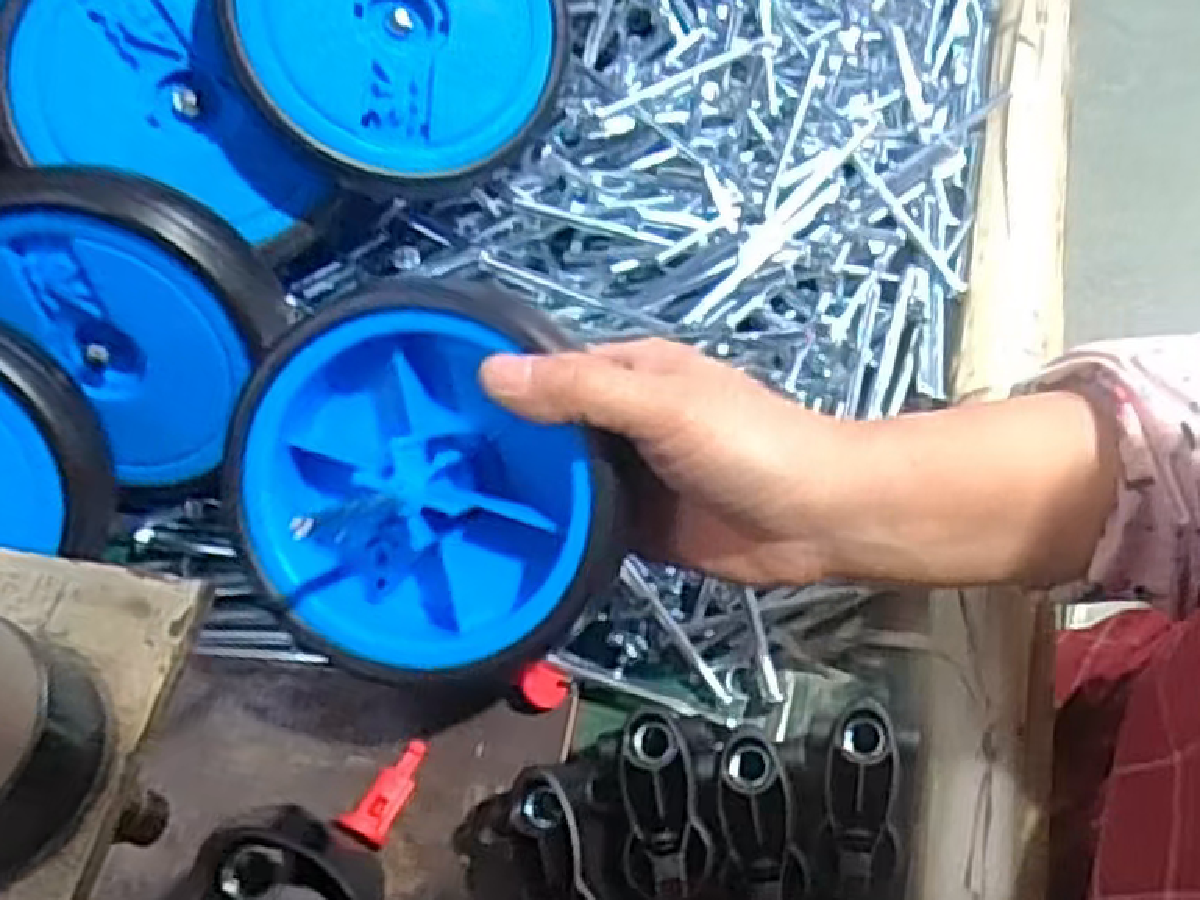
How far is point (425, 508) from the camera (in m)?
0.352
